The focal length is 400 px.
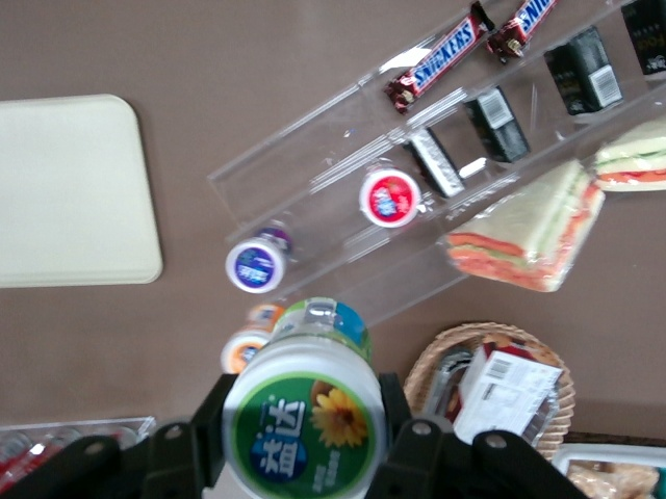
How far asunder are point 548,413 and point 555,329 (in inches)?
4.74

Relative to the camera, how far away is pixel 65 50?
52.3 cm

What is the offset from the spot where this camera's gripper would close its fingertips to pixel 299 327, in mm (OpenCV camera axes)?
(-5, -23, 2)

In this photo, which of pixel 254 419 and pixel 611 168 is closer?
pixel 254 419

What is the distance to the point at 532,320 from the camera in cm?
58.0

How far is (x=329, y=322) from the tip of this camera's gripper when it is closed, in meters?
0.027

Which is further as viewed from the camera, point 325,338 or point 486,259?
point 486,259

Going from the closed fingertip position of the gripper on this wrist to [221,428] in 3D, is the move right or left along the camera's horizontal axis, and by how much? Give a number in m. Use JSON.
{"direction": "left", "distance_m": 0.026}

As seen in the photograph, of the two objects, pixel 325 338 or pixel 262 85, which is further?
pixel 262 85

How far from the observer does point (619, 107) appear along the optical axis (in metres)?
0.371

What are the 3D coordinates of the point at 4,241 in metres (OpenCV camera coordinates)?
(-0.505, -0.013, 0.602)

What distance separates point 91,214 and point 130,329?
187 millimetres

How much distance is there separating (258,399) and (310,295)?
18.20 inches

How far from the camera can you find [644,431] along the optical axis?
61.7 centimetres

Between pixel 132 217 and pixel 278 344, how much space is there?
525 millimetres

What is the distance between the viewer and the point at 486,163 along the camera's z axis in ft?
1.694

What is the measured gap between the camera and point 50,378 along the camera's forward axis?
66.9cm

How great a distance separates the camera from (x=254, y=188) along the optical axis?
1.825 ft

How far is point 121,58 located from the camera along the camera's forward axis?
0.521 m

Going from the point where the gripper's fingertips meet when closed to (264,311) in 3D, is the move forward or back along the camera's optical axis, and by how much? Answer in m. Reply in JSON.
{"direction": "forward", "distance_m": 0.268}

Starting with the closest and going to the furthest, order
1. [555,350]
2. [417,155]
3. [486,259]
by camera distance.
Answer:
[486,259], [417,155], [555,350]

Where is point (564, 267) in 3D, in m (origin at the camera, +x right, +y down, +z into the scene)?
(0.180, 0.014, 0.316)

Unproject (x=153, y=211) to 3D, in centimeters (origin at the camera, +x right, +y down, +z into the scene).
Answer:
(-26.4, -5.6, 57.4)

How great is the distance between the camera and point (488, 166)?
0.518m

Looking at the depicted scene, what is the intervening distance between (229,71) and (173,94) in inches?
3.26

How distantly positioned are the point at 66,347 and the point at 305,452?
0.686 m

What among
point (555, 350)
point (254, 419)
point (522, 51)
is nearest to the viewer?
point (254, 419)
